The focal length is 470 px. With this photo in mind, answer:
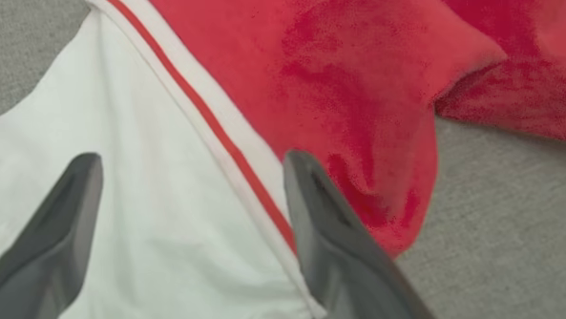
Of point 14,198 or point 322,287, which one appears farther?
point 14,198

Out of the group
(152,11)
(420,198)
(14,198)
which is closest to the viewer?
(14,198)

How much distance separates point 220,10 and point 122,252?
10.3 centimetres

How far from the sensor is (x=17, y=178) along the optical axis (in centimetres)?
13.6

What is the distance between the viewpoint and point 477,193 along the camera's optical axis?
7.17 inches

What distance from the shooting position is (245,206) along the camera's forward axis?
152 mm

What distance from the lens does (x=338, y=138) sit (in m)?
0.155

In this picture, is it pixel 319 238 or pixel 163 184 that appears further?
pixel 163 184

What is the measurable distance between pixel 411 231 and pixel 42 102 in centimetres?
13.1

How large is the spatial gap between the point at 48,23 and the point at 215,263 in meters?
0.122

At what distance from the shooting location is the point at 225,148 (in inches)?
6.20

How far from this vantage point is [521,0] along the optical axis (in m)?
0.171

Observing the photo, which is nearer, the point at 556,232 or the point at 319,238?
the point at 319,238

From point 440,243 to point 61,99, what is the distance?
0.141 metres

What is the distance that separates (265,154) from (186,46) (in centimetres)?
5.3

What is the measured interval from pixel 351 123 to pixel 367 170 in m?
0.015

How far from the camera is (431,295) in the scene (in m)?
0.164

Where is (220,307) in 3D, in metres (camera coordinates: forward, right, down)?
(0.146, -0.019, 0.046)

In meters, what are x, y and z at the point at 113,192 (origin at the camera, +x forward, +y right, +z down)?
(0.148, -0.056, 0.011)

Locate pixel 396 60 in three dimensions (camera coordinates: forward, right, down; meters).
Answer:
(0.139, 0.031, -0.028)

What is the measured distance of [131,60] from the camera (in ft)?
0.549

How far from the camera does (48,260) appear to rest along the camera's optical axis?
69 mm

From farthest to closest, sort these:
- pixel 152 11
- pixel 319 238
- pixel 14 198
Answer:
pixel 152 11
pixel 14 198
pixel 319 238
